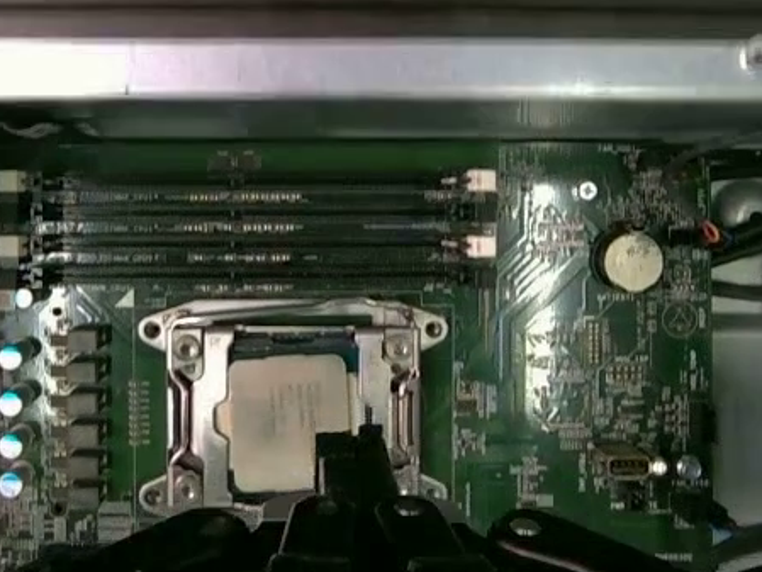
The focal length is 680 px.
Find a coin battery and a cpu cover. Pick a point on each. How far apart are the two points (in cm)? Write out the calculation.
Coin battery: at (630, 260), depth ≈ 22.2 cm
Cpu cover: at (184, 381), depth ≈ 22.0 cm
Offset across the image ≈ 15.2 cm
Depth offset = 22.2 − 22.0 = 0.2 cm
Distance = √(offset across the image² + depth offset²) = √(15.2² + 0.2²) = 15.2 cm
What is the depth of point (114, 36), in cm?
7.6
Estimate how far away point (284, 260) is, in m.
0.224
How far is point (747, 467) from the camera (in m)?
0.242
